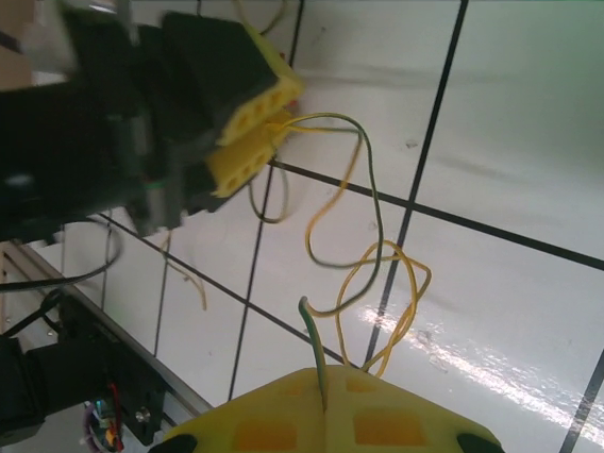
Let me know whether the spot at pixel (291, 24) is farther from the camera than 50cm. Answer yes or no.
No

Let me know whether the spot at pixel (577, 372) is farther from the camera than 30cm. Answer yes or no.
No

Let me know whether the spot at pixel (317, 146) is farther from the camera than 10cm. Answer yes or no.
Yes

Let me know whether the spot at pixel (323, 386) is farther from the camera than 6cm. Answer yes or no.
Yes

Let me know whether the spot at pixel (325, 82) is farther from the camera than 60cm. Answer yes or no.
No

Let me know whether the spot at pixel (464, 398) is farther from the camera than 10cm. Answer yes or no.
Yes

